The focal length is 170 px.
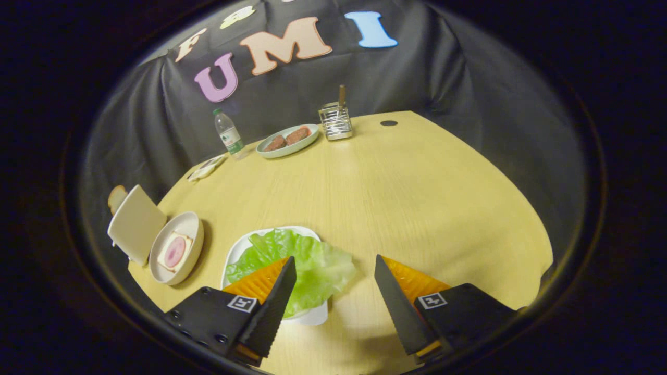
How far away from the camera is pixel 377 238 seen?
205 millimetres

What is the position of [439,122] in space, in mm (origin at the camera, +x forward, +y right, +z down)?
(652, 492, -397)

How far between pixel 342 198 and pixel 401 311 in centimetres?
22.3

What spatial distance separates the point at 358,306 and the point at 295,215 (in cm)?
18.6

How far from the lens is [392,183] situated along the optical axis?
28.1 cm

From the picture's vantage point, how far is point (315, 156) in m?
0.421

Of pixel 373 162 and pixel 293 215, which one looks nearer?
pixel 293 215

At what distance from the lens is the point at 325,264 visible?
0.166 metres

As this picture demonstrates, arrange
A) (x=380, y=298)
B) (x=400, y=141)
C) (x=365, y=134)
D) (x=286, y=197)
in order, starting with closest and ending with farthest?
1. (x=380, y=298)
2. (x=286, y=197)
3. (x=400, y=141)
4. (x=365, y=134)

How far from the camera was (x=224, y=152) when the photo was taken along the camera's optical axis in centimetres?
86.7

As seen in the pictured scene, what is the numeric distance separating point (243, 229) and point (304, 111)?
720 millimetres

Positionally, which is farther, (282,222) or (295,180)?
(295,180)

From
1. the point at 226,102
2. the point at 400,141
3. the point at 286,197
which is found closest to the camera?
the point at 286,197

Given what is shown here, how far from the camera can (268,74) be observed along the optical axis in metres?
0.578

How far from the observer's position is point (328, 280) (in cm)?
15.4

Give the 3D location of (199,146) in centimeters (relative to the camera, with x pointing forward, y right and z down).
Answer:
(80.3, -90.6, -36.2)

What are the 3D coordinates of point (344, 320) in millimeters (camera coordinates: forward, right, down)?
(127, 7, 148)

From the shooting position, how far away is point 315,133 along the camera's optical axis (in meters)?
0.481

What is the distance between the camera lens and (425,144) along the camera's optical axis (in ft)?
1.208

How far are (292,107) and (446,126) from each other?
0.774 meters

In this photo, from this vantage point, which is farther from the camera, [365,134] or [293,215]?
[365,134]

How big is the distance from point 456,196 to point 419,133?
0.292 meters

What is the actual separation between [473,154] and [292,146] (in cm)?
46.7
